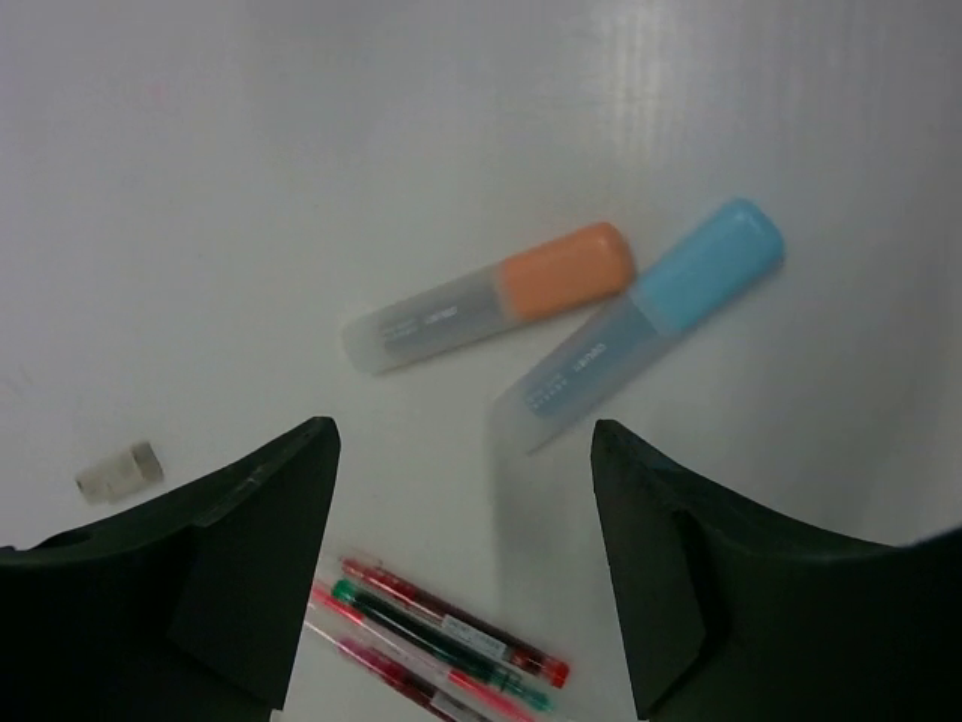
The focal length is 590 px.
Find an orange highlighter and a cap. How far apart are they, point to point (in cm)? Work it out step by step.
Orange highlighter: pixel (582, 266), depth: about 19.2 cm
Cap: pixel (737, 247), depth: about 17.8 cm
Offset across the image: about 4.5 cm
Depth offset = 19.2 - 17.8 = 1.4 cm
Distance = sqrt(offset across the image^2 + depth offset^2) = sqrt(4.5^2 + 1.4^2) = 4.7 cm
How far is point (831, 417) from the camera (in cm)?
18.9
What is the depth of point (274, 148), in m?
0.239
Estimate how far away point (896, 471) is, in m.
0.186
